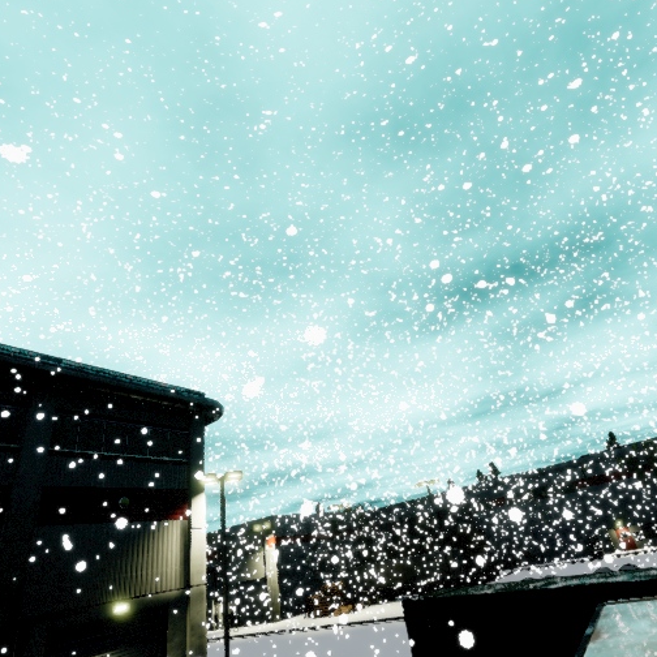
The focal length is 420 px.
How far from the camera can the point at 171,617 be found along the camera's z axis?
19.1 metres

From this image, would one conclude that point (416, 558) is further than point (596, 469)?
No

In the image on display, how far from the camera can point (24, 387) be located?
59.4 ft

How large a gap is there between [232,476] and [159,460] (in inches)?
152

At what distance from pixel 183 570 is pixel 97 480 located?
20.0 feet

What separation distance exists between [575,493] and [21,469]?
58.5 m

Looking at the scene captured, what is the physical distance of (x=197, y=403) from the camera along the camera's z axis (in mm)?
23513

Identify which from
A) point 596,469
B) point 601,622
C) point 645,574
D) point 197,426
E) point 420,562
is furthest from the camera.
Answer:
point 596,469

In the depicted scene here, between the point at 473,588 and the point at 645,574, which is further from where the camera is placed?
the point at 473,588

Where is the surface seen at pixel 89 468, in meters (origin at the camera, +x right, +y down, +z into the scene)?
(-10.54, 6.20, 18.89)

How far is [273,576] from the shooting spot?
49116 millimetres

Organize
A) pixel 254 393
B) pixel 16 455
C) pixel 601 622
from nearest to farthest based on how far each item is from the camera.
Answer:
pixel 254 393 < pixel 601 622 < pixel 16 455

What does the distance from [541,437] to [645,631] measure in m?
8.28

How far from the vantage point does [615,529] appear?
48915 mm

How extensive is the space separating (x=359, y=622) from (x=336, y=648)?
340 inches

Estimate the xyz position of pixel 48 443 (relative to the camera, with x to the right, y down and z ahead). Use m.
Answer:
(-11.60, 4.80, 17.83)

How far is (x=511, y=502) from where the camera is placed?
56.4 m

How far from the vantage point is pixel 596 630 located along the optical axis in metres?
4.20

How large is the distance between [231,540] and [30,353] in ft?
147

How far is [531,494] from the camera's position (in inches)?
2142

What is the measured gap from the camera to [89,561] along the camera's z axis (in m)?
17.5

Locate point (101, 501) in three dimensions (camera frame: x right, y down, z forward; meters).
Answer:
(-9.96, 7.59, 18.75)

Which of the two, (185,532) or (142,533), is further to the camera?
(185,532)
